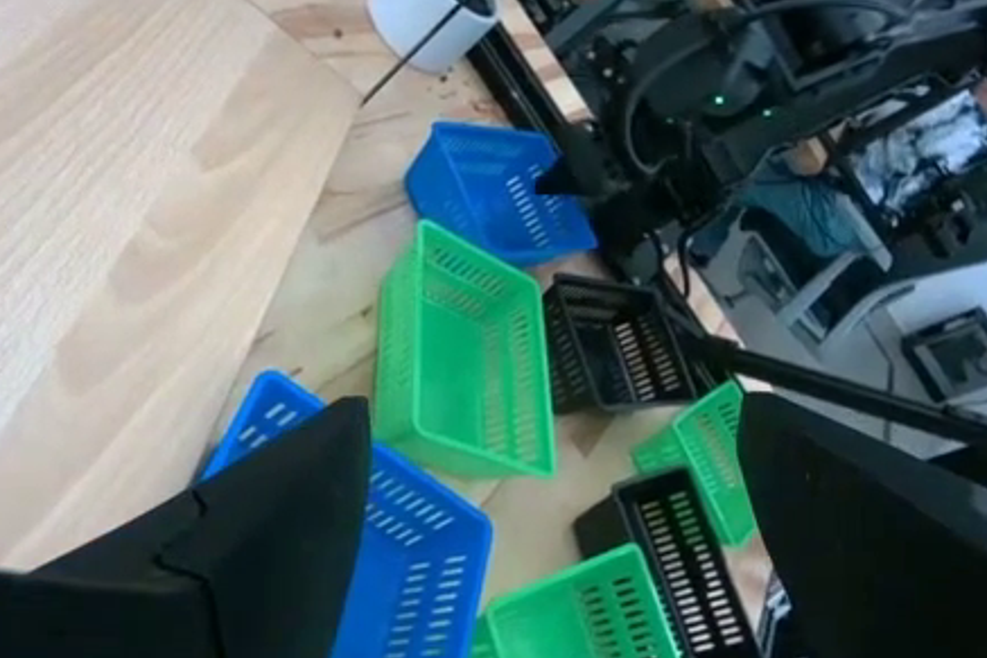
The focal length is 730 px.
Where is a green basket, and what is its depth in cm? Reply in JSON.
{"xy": [464, 383], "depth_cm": 52.4}
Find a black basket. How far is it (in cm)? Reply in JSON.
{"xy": [619, 365], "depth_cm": 67.6}
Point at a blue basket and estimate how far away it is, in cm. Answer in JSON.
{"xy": [477, 150], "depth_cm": 61.0}
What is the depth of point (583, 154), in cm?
53.1
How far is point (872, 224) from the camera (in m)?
2.044
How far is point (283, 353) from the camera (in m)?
0.428
